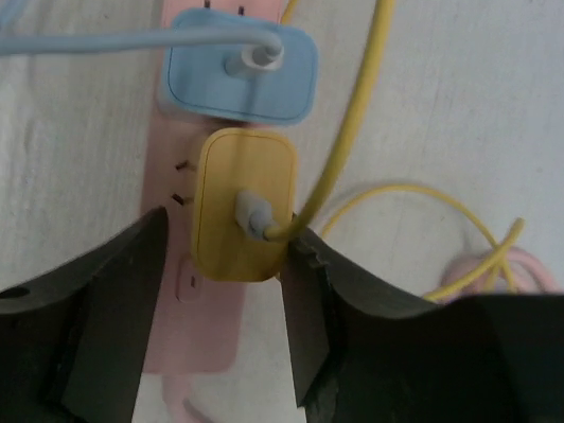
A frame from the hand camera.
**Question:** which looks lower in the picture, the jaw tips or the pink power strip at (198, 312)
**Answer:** The pink power strip at (198, 312)

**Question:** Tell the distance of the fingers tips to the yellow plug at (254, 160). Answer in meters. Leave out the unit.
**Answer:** 0.043

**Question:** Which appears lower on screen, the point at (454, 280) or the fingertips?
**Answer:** The point at (454, 280)

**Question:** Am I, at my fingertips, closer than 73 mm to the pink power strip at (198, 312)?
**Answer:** Yes

